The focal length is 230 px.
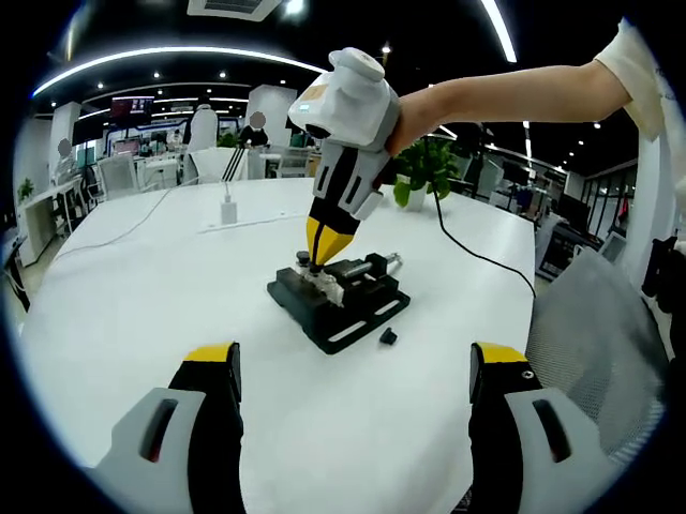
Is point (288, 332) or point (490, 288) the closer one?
point (288, 332)

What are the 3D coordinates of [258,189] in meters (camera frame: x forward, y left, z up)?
(0.868, 0.385, 0.258)

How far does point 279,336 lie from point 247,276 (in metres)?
0.130

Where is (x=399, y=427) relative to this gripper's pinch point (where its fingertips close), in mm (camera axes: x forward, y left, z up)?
(27, -36, -89)

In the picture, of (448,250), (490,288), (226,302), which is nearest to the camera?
(226,302)

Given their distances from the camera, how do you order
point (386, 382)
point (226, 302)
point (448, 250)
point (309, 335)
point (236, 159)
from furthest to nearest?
point (236, 159) → point (448, 250) → point (226, 302) → point (309, 335) → point (386, 382)

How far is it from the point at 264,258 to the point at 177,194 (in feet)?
2.261

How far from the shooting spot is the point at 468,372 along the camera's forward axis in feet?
0.661

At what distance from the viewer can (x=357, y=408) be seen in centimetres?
15.9

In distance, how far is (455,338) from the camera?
0.252 metres

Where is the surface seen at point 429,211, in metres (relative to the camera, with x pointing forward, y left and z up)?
(0.923, -0.334, 0.168)

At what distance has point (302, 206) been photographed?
700mm

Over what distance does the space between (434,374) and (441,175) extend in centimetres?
71.8

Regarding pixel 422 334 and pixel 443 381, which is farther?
pixel 422 334

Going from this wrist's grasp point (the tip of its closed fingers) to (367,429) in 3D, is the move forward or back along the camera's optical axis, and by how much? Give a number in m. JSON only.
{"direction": "forward", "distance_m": 0.025}

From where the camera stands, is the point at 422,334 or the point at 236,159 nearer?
the point at 422,334

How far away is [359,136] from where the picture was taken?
0.514 ft

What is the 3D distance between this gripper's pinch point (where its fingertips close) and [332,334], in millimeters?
126

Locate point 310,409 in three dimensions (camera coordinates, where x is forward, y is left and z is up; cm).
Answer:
(15.1, 3.4, -13.1)

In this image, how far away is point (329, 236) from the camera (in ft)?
0.720

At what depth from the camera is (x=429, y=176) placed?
745 mm

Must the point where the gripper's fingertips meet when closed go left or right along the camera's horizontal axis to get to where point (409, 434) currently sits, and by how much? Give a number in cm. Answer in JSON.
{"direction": "right", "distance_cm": 4.5}

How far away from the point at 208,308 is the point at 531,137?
6260mm

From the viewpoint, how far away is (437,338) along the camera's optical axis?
250mm

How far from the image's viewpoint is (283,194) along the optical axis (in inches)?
32.40

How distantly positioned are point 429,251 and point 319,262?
351 millimetres

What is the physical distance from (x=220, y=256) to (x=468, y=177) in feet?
7.633
